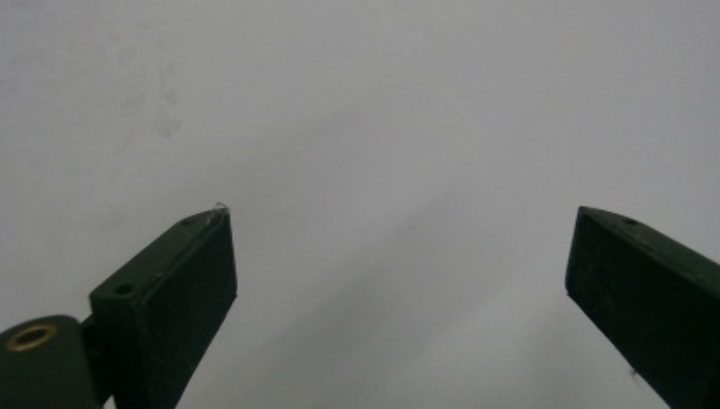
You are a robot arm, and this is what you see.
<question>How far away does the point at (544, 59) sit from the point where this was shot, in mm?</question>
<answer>218 mm</answer>
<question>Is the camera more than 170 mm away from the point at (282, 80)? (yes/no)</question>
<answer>yes</answer>
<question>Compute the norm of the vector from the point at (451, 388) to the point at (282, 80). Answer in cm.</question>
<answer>17.4 cm</answer>
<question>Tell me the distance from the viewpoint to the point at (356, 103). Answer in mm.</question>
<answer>205 mm</answer>
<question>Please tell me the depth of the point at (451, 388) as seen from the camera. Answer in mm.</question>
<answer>136 mm</answer>
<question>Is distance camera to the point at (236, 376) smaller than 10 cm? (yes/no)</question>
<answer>no</answer>
